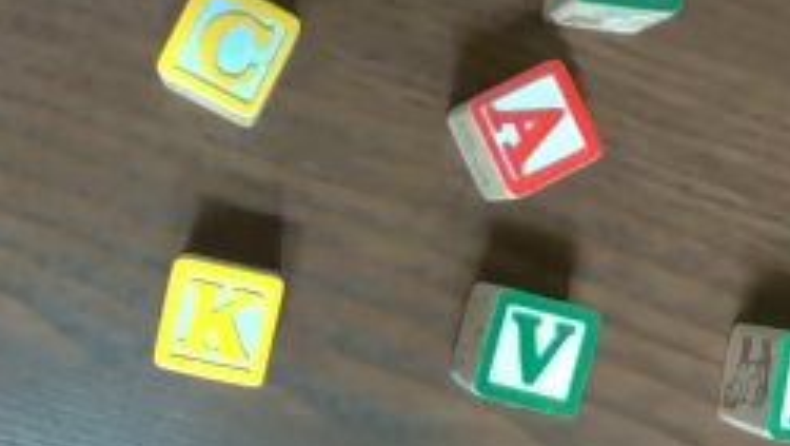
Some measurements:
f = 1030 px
Is the yellow block at (219, 317)'s width under 6.8 centimetres?
Yes
What's the depth to the yellow cube at (235, 36) in cm?
~27.1 centimetres
